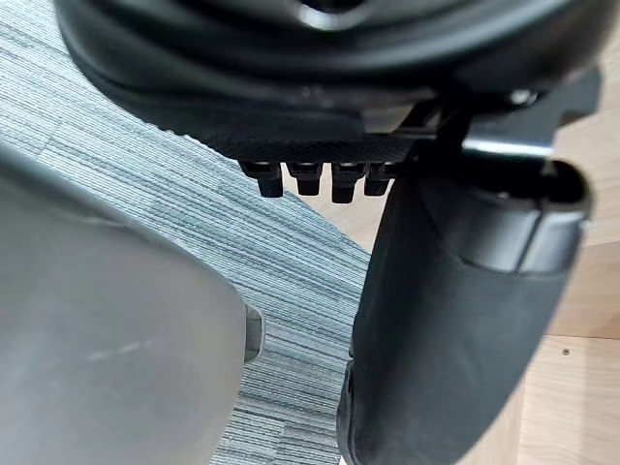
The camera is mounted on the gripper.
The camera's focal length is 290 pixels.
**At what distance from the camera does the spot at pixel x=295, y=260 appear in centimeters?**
54.1 cm

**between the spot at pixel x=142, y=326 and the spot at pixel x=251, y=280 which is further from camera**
the spot at pixel x=251, y=280

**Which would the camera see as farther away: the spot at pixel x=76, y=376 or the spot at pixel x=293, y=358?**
the spot at pixel x=293, y=358

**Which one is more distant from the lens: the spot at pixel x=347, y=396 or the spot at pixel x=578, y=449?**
the spot at pixel x=578, y=449

